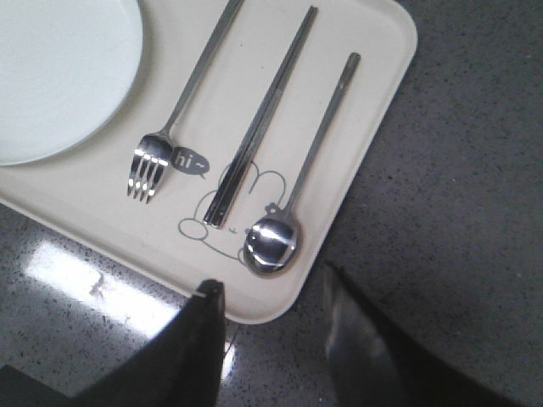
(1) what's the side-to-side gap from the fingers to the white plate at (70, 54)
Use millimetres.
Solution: left: 153 millimeters
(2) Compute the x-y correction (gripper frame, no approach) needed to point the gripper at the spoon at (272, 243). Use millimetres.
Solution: left: 2 millimeters; down: 63 millimeters
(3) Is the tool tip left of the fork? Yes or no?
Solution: no
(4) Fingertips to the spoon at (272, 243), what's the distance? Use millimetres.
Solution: approx. 172 millimeters
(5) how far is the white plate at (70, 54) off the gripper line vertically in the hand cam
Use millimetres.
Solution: up: 58 millimeters
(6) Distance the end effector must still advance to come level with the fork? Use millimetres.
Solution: approx. 186 millimeters
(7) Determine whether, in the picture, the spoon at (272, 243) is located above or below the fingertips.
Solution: above
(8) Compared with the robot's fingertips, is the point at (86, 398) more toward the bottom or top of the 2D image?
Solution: bottom
